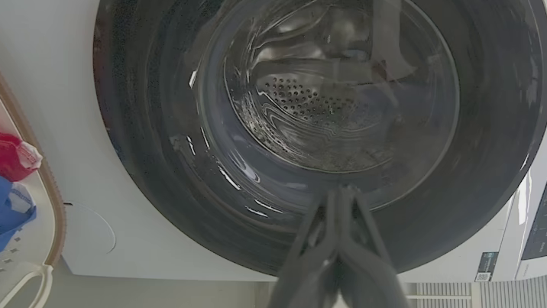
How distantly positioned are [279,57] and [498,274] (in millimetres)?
471

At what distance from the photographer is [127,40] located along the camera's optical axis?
418mm

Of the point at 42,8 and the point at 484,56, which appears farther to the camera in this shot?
the point at 42,8

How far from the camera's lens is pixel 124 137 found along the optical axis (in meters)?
0.469

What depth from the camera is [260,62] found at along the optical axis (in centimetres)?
48.3

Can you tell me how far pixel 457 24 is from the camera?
36.0 centimetres

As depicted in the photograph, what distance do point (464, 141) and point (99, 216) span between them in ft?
1.752

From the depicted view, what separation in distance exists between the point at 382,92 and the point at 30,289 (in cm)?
47.8

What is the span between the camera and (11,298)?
463 mm

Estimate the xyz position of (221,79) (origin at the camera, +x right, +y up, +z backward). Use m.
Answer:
(-0.062, 0.092, -0.489)

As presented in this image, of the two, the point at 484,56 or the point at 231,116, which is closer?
the point at 484,56

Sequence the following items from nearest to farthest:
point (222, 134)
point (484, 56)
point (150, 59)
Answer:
point (484, 56) < point (150, 59) < point (222, 134)

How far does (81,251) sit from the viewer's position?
2.201ft

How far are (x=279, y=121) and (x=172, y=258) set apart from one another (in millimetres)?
296

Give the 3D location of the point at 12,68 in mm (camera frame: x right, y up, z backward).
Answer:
(-306, 101, -508)

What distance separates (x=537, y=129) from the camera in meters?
0.364

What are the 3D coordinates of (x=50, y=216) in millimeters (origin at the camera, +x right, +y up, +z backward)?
(-273, -79, -518)

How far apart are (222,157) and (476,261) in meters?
0.409

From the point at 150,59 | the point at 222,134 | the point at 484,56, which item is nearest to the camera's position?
the point at 484,56

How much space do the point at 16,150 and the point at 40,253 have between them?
131 mm

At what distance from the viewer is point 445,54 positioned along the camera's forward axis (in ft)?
1.298

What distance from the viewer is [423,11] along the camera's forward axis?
376 mm

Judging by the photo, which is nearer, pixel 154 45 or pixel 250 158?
pixel 154 45
